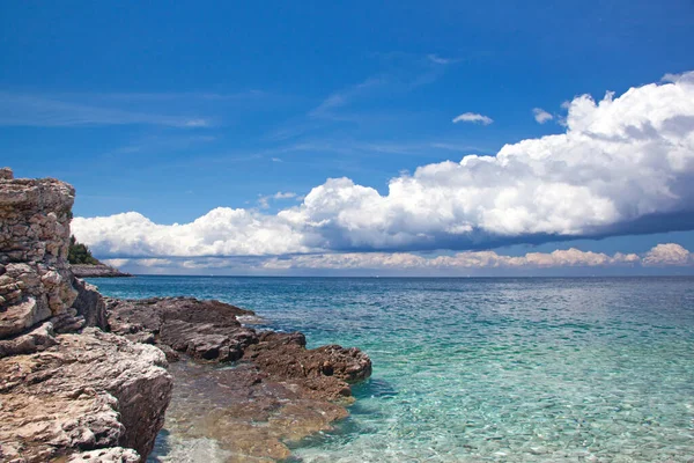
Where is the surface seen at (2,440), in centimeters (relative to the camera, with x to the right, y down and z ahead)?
(-472, 287, 623)

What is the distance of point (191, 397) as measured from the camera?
611 inches

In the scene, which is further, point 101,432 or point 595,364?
point 595,364

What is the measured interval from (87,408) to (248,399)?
8751 millimetres

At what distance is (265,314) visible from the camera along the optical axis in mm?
49875

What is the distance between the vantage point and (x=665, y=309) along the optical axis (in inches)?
2034

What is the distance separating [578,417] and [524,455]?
12.7ft

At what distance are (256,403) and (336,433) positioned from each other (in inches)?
141

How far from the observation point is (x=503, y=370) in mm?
20594

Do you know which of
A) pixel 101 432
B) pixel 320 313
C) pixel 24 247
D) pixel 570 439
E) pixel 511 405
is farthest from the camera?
pixel 320 313

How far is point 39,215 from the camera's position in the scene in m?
10.9

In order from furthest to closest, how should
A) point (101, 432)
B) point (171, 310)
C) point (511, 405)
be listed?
point (171, 310), point (511, 405), point (101, 432)

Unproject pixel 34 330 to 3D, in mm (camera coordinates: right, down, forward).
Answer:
(-6425, 2031, 9312)

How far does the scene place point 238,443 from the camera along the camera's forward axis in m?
11.6

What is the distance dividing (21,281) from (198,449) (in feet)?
18.4

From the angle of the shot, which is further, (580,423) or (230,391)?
(230,391)

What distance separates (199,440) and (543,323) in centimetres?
3488

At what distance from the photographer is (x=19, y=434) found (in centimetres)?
639

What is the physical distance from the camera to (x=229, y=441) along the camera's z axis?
464 inches

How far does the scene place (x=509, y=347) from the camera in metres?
26.9

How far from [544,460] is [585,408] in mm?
4992

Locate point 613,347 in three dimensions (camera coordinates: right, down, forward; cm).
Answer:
(1561, 680, 2655)
